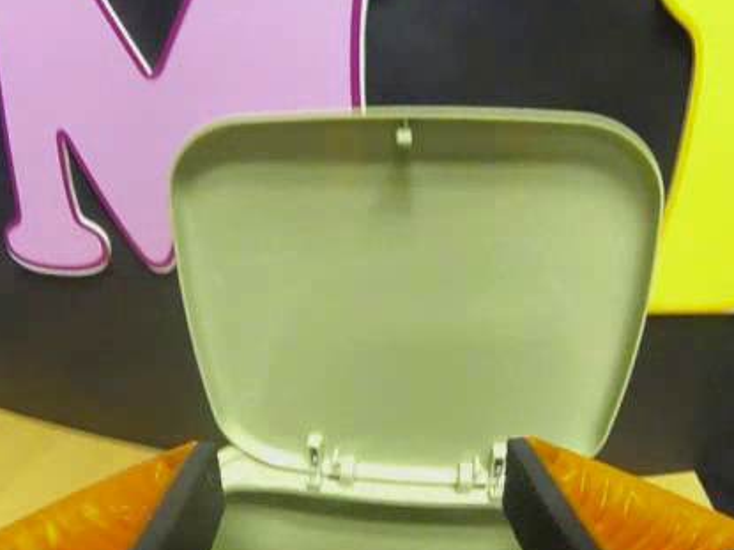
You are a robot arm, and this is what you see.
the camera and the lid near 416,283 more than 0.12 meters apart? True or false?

True

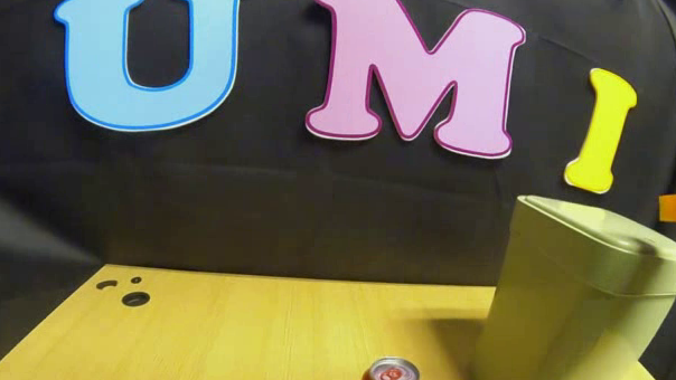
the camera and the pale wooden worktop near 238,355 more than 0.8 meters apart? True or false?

False

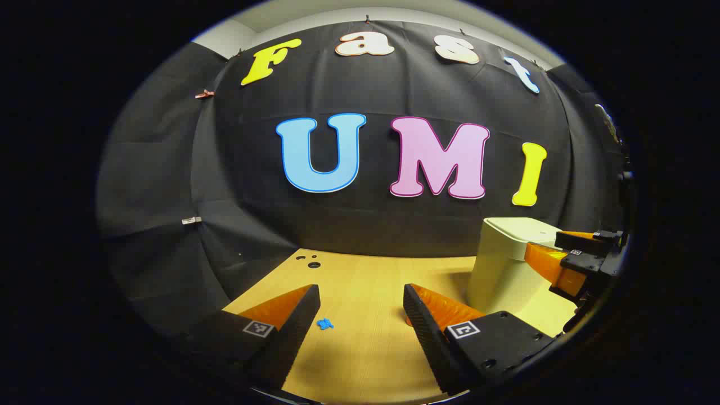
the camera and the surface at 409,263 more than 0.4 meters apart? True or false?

True

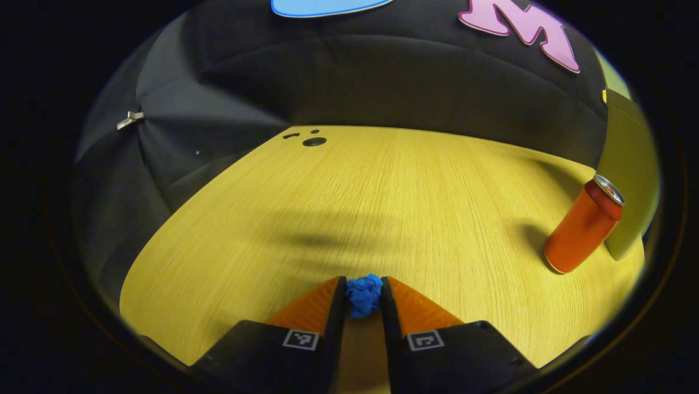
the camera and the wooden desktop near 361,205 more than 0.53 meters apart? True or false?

False

